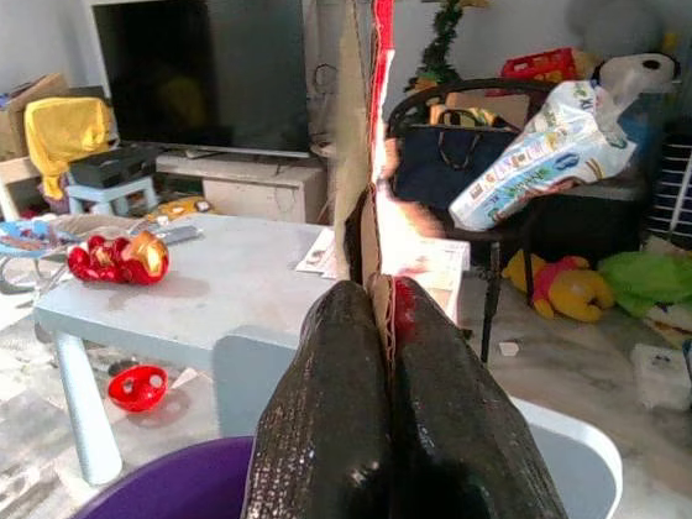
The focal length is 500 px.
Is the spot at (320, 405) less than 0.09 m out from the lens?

Yes.

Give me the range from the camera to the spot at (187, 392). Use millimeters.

1302 mm.

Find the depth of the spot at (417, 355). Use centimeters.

6.9 cm.

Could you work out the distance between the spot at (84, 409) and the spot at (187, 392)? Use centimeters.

35.3 cm.

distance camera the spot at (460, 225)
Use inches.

49.2 in.

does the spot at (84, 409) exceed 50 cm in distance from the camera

Yes.

